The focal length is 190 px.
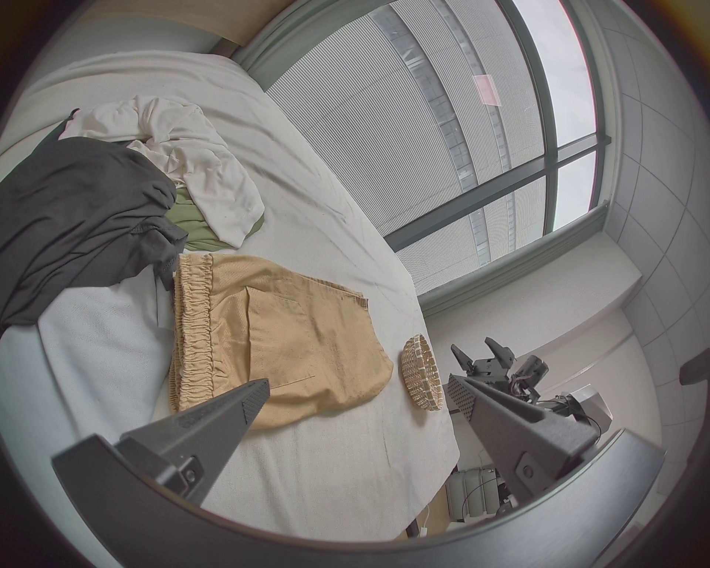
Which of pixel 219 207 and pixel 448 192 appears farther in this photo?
pixel 448 192

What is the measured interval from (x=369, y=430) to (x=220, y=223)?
0.462 meters

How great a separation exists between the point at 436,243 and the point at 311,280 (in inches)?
56.24

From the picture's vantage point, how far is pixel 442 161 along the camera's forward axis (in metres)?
1.083

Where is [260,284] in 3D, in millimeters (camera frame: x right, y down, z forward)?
(-119, 1, 230)

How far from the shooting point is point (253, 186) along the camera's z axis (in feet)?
1.017

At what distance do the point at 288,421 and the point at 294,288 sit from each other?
198mm

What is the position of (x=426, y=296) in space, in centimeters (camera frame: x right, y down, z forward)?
(73.2, 12.1, 187.0)

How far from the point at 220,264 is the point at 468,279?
196.8cm

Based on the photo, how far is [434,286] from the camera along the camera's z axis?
186.3 centimetres

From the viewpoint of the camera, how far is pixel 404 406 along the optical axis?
0.491 m

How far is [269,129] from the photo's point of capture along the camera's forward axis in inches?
19.90

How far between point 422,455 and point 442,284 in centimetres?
165.8

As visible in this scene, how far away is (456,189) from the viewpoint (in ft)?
4.096

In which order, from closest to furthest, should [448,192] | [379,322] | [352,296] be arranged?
[352,296], [379,322], [448,192]

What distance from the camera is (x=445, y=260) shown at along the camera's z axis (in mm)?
1670

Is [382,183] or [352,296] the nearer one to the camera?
[352,296]

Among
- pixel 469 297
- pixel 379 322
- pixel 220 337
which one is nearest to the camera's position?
pixel 220 337

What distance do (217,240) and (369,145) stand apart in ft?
3.686

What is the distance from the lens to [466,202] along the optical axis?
124.9 centimetres

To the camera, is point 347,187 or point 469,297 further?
point 469,297

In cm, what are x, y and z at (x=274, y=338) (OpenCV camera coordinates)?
(-9.9, 6.7, 22.4)

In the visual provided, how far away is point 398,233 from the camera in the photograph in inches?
59.19
